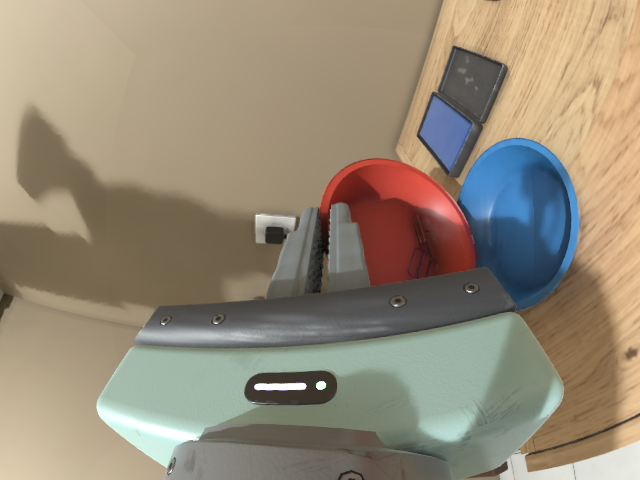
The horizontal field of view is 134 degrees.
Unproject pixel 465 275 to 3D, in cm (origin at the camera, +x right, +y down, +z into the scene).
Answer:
(4.1, 1.0, 7.0)

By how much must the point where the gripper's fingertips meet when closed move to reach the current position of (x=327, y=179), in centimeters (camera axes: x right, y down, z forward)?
(0.9, -10.2, 32.1)

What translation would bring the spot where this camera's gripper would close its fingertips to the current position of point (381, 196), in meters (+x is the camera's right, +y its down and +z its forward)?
(0.049, -0.026, 0.050)

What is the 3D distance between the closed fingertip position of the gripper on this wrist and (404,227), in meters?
0.081

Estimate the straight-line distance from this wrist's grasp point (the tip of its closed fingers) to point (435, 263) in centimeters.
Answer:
10.7

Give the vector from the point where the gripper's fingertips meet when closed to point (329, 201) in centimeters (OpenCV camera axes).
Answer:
(0.1, -1.3, -0.5)

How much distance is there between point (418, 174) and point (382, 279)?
0.094 metres

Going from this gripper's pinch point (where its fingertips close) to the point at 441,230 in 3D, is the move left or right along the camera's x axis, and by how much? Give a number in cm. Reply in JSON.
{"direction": "right", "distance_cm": 10.2}

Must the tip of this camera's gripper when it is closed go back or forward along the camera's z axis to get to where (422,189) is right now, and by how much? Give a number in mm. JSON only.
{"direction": "forward", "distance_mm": 39}

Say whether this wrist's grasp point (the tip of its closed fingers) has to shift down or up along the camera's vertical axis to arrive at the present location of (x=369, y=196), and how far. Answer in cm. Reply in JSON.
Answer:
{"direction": "up", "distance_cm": 2.5}

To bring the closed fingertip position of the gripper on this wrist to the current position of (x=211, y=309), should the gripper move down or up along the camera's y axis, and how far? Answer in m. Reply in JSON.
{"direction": "down", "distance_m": 0.034}

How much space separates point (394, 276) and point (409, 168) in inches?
3.60

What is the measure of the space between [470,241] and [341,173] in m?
0.120

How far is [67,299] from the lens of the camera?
2.533 ft

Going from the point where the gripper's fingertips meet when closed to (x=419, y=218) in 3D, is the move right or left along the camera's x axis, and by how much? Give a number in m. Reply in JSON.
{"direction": "right", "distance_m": 0.085}

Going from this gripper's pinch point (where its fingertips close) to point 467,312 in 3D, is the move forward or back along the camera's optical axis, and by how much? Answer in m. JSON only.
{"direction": "back", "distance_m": 0.128}

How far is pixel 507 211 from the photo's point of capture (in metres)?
0.206

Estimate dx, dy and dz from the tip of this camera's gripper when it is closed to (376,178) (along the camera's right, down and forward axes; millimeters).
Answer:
(42, -39, 35)

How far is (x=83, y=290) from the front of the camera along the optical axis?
0.726m

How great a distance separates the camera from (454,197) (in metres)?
0.294
